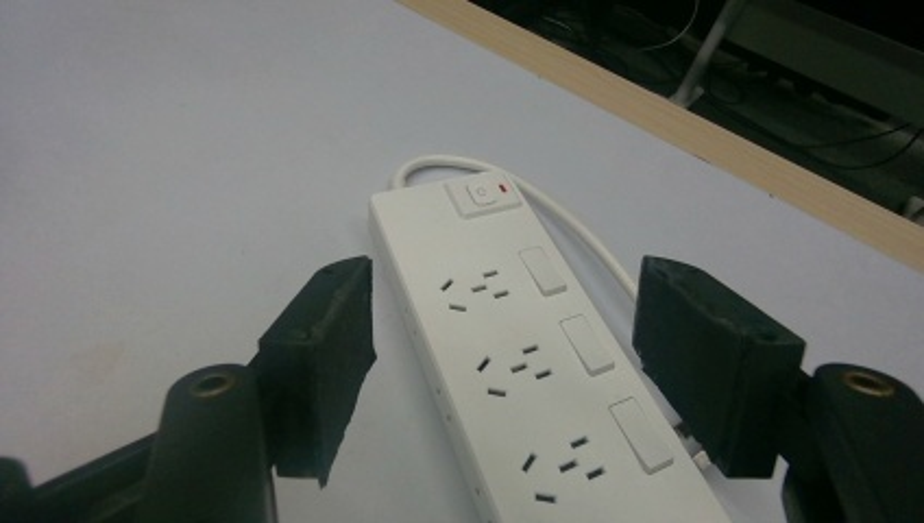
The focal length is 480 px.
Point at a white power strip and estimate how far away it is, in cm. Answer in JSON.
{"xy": [524, 360], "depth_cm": 21.0}
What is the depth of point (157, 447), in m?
0.06
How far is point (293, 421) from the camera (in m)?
0.07
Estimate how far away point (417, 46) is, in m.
0.41
